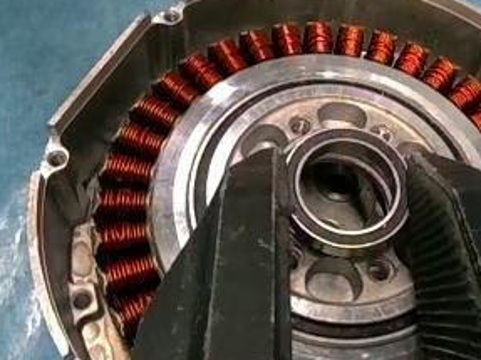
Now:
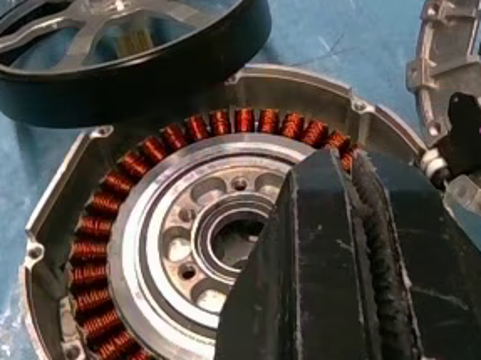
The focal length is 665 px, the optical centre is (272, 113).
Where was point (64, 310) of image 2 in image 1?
[79, 240]
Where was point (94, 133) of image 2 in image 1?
[158, 17]
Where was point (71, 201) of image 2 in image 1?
[110, 101]
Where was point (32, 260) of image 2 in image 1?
[51, 167]
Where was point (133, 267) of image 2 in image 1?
[185, 201]
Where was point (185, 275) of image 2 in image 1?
hidden
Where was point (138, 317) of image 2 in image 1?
hidden
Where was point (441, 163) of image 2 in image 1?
out of view
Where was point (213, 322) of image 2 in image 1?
hidden
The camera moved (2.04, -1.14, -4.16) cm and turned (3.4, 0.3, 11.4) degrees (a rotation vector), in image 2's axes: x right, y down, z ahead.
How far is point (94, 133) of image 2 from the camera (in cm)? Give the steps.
In image 1: (158, 17)
Lens distortion: small
Corrected for the turn = (158, 17) rotated by (-3.4, -0.3, -11.4) degrees = (142, 81)
Parallax in y = 81 - 133 = -52 px
Pixels from centre = 81 - 113 = -32 px
Depth = (focal length · move down - pixels from centre · move ahead) / parallax = (665 · (-1.14) - (-32) · (-4.16)) / (-52) = (-758.1 - 133.12) / (-52) = -891.22 / (-52) = 17.1 cm
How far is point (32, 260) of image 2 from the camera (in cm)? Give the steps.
In image 1: (51, 167)
Lens distortion: small
Corrected for the turn = (51, 167) rotated by (-3.4, -0.3, -11.4) degrees = (64, 250)
Parallax in x = 64 - 32 = 32 px
Pixels from centre = 64 - 272 = -208 px
Depth = (focal length · move right - pixels from centre · move ahead) / parallax = (665 · 2.04 - (-208) · (-4.16)) / 32 = (1356.6 - 865.28) / 32 = 491.32 / 32 = 15.4 cm
